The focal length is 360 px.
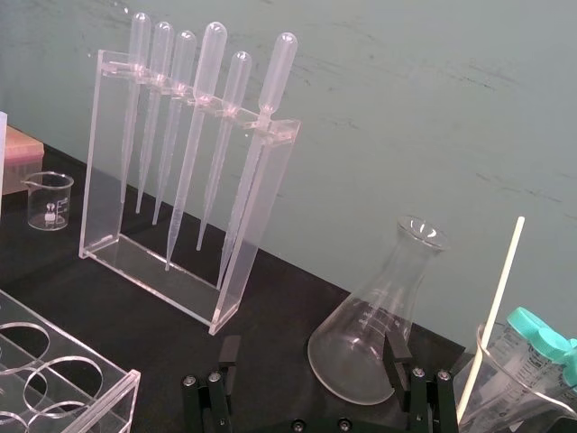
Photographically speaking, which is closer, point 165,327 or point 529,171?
point 165,327

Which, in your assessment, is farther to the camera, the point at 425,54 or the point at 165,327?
the point at 425,54

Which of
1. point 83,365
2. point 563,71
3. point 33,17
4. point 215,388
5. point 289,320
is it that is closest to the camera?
point 215,388

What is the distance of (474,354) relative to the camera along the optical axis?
0.904 feet

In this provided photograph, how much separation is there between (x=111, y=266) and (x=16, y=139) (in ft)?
0.636

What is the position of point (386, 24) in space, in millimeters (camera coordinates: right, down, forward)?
(151, -316, 563)

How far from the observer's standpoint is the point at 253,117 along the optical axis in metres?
0.258

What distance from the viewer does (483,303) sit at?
65.1 centimetres

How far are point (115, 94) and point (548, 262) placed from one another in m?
0.677

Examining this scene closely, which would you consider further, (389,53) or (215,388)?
(389,53)

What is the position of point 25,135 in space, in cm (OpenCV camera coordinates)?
(-30.3, -9.9, 40.1)

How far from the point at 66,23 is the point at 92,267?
708mm

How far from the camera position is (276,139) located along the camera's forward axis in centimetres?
24.9

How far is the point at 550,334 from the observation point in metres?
0.251

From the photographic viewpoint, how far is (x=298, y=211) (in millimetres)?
723

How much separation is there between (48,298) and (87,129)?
0.686m

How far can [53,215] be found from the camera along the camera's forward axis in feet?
1.155

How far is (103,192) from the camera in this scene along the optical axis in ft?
1.051

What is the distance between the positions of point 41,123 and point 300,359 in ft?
3.052

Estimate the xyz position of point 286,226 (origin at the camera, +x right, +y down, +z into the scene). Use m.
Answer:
(-0.012, 0.010, 0.745)

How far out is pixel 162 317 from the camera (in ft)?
1.003

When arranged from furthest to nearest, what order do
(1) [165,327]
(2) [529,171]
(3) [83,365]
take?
1. (2) [529,171]
2. (1) [165,327]
3. (3) [83,365]

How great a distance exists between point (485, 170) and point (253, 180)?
47.6cm
